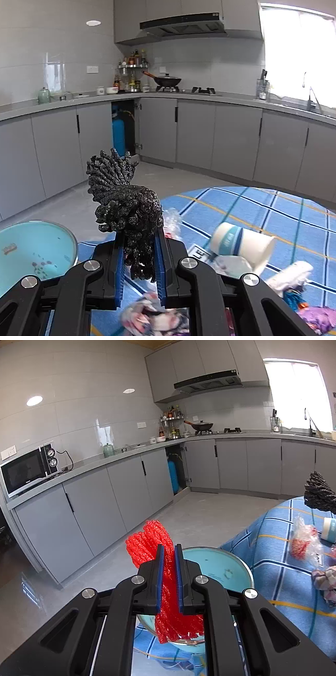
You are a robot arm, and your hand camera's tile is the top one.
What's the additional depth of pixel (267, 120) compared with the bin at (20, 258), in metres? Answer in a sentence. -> Pixel (267, 120) sits 1.239 meters further back.
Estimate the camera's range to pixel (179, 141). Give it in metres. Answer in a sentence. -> Its depth is about 2.064 meters.
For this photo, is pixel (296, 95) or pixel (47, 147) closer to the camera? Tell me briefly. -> Should be pixel (47, 147).
